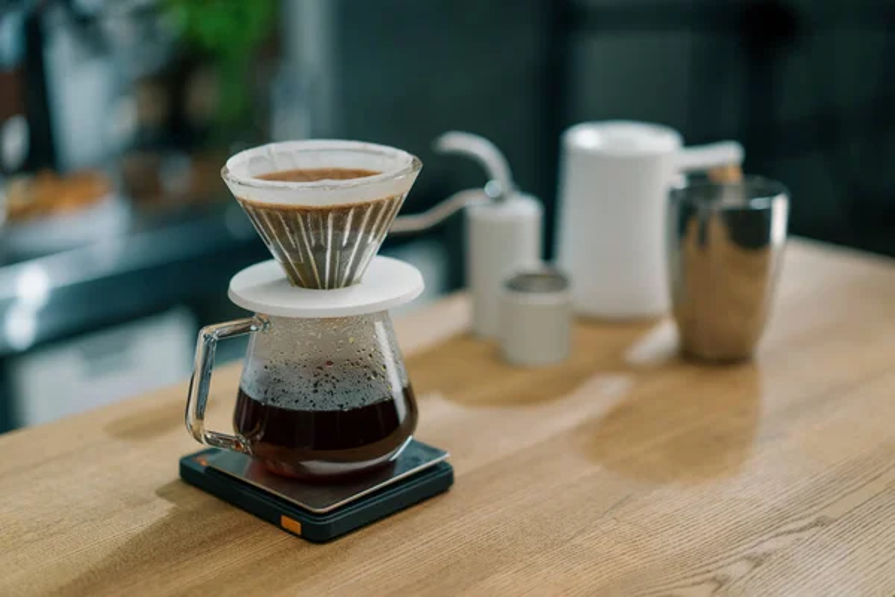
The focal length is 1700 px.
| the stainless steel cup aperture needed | 3.2 in |
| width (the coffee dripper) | 4.2 in |
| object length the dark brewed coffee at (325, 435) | 4.1 in |
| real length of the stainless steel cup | 5.1 in |
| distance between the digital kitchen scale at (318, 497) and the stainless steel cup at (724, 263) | 15.2 in |
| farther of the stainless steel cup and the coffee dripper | the stainless steel cup |
